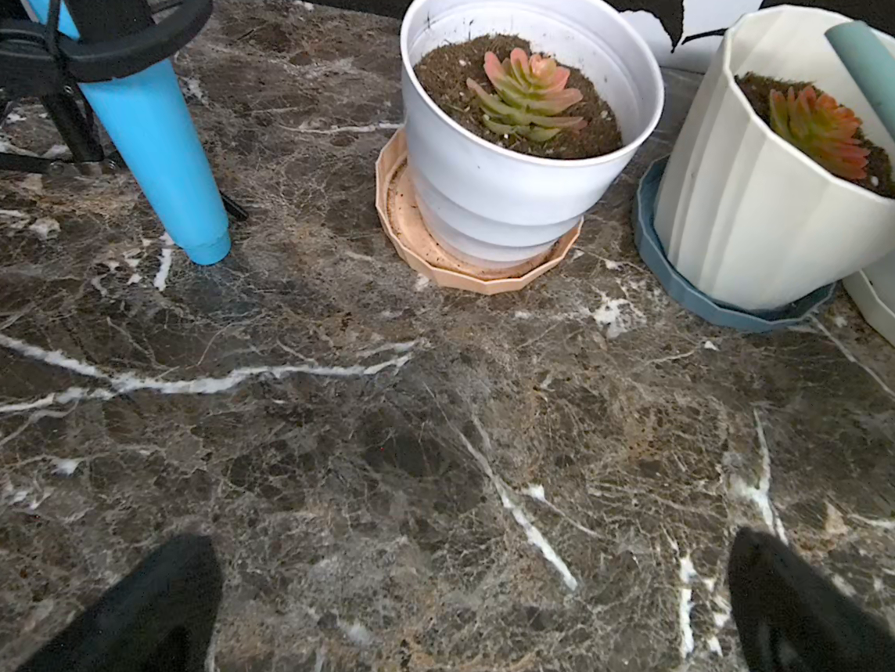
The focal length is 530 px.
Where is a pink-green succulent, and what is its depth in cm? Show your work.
Location: (533, 99)
Edges: (479, 101), (575, 88)
Size in pixels = sqrt((575 - 479)^2 + (101 - 88)^2) = 97 px
True size ≈ 5.3 cm
Depth = focal length * true size / size in pixels = 530 * 5.3 / 97 = 29.0 cm
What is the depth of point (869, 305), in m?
0.339
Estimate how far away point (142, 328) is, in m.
0.277
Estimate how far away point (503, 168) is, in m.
0.227
